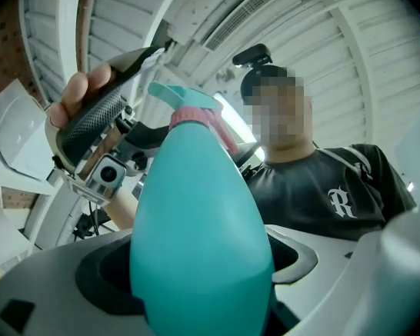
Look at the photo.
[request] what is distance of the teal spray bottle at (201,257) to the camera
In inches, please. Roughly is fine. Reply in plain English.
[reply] It's about 2 in away.
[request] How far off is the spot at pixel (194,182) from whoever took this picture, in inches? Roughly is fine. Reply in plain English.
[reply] Its depth is about 3 in.
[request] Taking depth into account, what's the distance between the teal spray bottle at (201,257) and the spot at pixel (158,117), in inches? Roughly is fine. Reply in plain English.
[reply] It's about 104 in.
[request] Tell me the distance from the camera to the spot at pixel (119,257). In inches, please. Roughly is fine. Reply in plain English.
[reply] I'd estimate 2 in.
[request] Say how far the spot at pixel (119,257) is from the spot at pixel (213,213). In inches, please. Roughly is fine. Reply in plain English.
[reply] 3 in
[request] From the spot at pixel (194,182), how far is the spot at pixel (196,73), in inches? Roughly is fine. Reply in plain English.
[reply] Around 74 in, point to point.
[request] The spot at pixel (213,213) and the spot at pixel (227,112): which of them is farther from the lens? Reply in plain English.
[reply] The spot at pixel (227,112) is the farther one.
